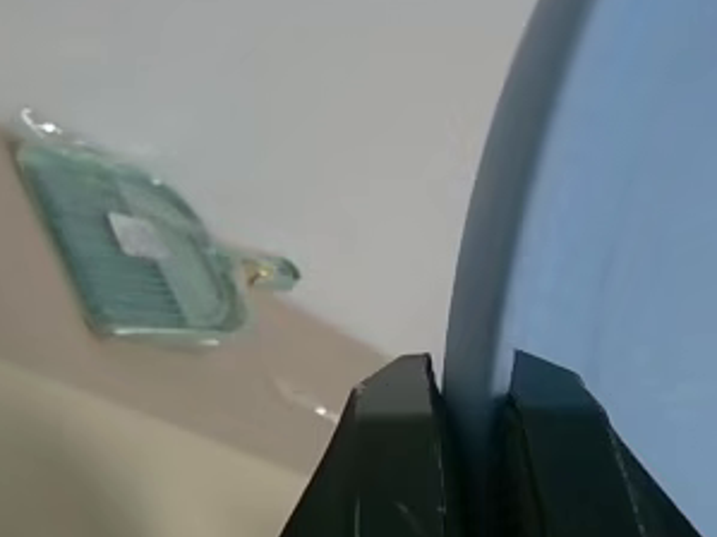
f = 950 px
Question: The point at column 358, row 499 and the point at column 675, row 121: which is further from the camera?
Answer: the point at column 675, row 121

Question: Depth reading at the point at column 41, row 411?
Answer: ~401 mm

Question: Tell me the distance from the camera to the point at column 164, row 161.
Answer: ~631 mm

